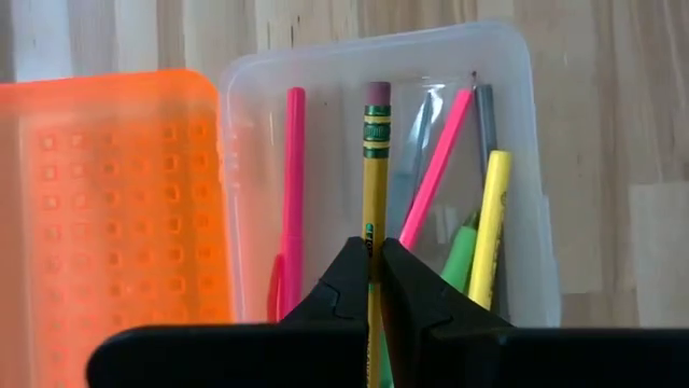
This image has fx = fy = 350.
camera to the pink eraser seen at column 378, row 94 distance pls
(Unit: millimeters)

I'd say 93 millimeters.

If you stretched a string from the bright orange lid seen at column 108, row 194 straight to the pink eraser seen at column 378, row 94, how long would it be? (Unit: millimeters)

Roughly 172 millimeters in a straight line.

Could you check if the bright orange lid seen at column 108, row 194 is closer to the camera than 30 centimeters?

yep

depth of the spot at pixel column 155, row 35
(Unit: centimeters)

The camera is 20.1 centimeters from the spot at pixel column 155, row 35.

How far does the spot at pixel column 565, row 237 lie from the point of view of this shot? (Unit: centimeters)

The spot at pixel column 565, row 237 sits about 16.6 centimeters away.

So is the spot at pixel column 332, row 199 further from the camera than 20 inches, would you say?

nope

